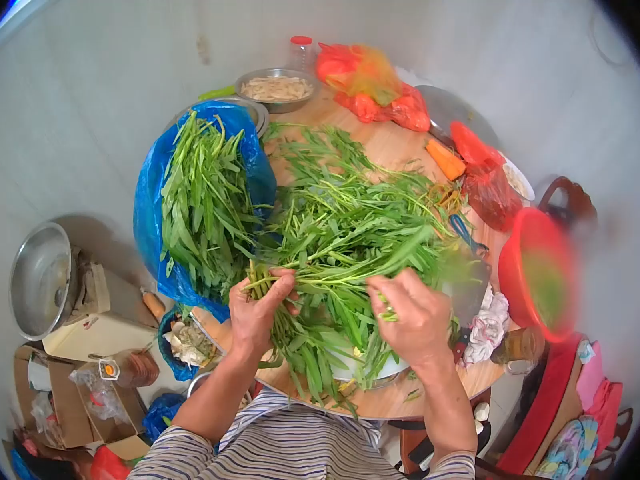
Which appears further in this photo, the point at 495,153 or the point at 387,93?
the point at 387,93

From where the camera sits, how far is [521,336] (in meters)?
0.37

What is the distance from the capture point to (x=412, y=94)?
2.493ft

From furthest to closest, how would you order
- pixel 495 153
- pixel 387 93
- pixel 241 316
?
pixel 387 93
pixel 495 153
pixel 241 316

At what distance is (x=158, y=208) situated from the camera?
35.5 centimetres

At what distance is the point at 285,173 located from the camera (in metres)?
0.61

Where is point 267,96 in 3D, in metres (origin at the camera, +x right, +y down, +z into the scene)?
(-0.162, -0.464, 0.687)

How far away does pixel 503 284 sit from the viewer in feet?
1.68

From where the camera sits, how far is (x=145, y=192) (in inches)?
13.85

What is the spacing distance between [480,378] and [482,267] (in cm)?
27.1

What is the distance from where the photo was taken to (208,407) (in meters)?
0.29

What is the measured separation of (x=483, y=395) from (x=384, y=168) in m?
0.95

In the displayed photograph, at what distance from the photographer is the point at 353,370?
384 mm

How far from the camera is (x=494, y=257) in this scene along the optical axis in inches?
22.30

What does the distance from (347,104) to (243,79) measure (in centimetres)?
38.0

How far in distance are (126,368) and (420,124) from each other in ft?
4.88

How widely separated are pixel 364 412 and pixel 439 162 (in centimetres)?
69.8

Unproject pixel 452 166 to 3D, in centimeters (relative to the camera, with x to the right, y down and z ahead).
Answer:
(41.2, -22.8, 66.0)

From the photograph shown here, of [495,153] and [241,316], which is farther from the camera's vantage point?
[495,153]

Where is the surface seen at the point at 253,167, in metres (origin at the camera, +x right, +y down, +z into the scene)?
(-0.126, -0.141, 0.447)

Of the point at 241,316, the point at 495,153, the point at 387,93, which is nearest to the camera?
the point at 241,316

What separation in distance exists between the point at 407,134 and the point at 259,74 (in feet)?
1.91
